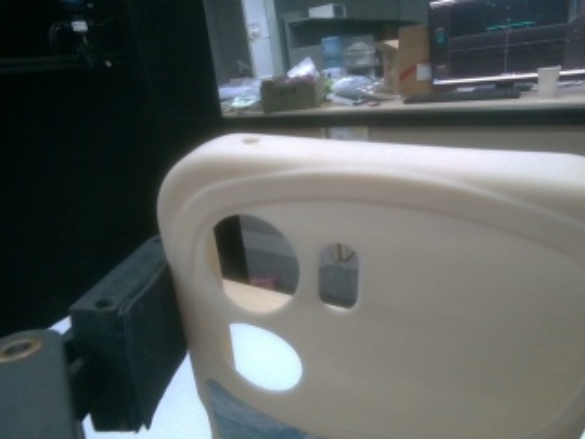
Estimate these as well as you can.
From the viewpoint of this photo, the surface at (562, 99) is 1.2 m away.
Comparing how far the surface at (130, 158) and the cream phone case at (446, 302) are from the camera, the farther is the surface at (130, 158).
The picture puts the surface at (532, 96) at a depth of 1.4 m.
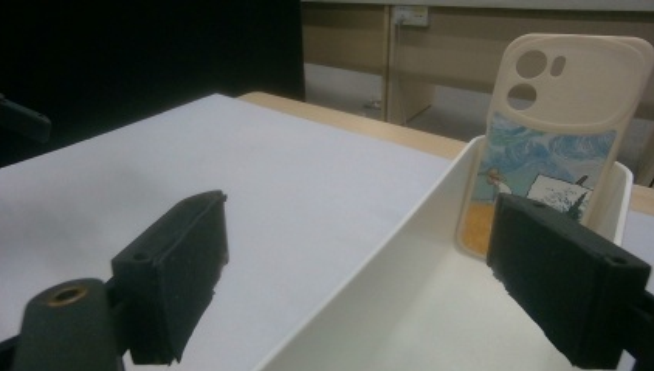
From the viewpoint of this photo, the phone case at (554, 132) is 0.2 m away.
Comparing how far the surface at (135, 62) and the surface at (493, 187) are from the camera, the farther is the surface at (135, 62).
The picture puts the surface at (103, 36) at a depth of 1.0 m.
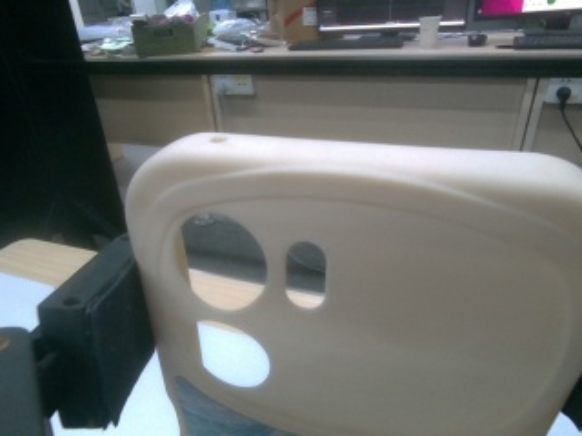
From the viewpoint of this photo, the surface at (191, 100) is 1.7 m away.
Comparing how far the surface at (404, 122) and the surface at (299, 327) are from the camera, the farther is the surface at (404, 122).
The picture puts the surface at (166, 64) at a depth of 1.1 m.
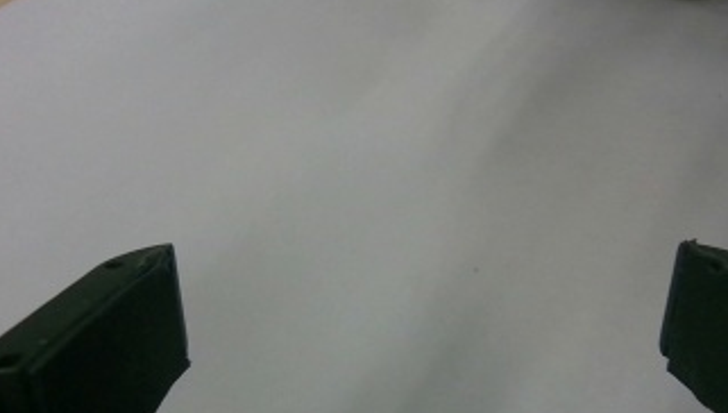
From the viewpoint of this photo, the surface at (572, 330) is 0.2 m away.
Comparing how far the surface at (495, 246) and the surface at (114, 103) are from the camera, the farther is the surface at (114, 103).
The picture puts the surface at (26, 91) at a depth of 0.3 m.
